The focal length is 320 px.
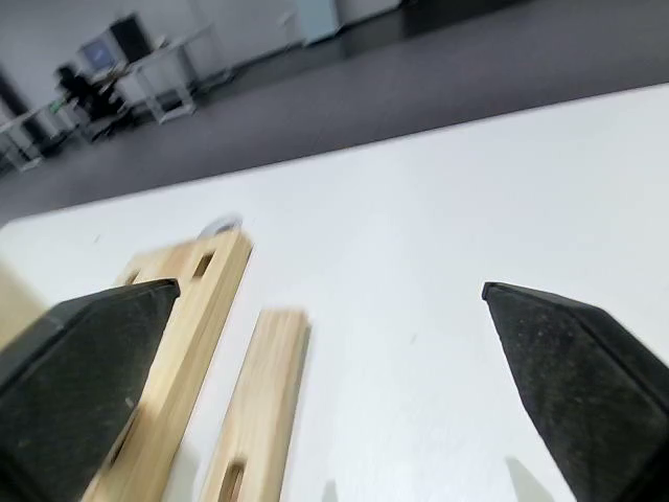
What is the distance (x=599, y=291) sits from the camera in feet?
0.586

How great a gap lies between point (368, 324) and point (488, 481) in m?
0.104

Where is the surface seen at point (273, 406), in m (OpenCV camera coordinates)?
(-0.032, 0.075, 0.173)

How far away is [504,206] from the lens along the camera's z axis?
0.825 feet

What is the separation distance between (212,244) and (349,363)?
188mm

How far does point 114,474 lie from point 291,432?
9.6 cm

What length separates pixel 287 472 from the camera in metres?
0.162

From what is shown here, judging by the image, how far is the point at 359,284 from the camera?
24.3cm

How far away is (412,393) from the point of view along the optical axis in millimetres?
171

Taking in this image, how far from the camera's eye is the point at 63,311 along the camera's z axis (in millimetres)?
66

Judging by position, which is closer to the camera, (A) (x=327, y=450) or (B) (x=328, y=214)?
(A) (x=327, y=450)

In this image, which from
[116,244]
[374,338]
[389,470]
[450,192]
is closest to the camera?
[389,470]

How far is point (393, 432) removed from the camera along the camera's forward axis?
16.0 centimetres

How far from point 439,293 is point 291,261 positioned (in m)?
0.135

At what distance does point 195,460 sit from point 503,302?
0.620ft

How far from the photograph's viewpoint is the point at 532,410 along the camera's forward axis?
0.248 feet

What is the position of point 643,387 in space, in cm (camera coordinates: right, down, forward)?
(4.8, 1.8, 4.8)

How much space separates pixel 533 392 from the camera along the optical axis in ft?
0.245

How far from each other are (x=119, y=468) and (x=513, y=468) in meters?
0.196

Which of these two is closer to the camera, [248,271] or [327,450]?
[327,450]

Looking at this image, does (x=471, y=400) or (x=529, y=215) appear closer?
(x=471, y=400)

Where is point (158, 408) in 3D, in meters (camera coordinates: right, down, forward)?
(-0.106, 0.085, 0.193)

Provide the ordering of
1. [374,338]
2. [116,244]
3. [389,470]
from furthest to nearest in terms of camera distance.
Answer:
1. [116,244]
2. [374,338]
3. [389,470]
